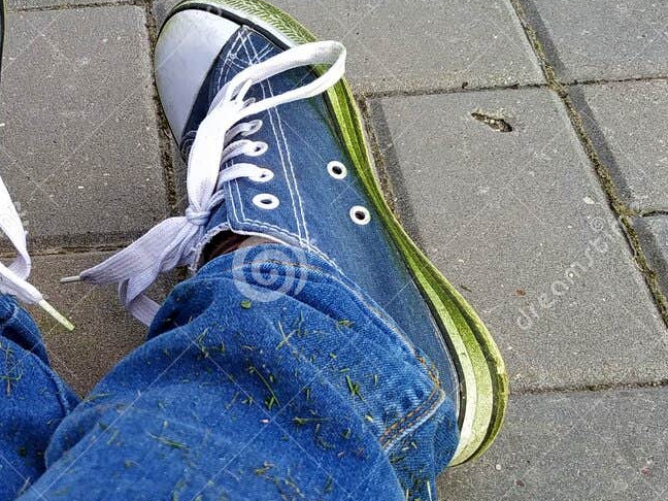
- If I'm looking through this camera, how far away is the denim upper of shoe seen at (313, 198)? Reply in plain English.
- The estimated depth of the denim upper of shoe seen at (313, 198) from the camera is 614 millimetres.
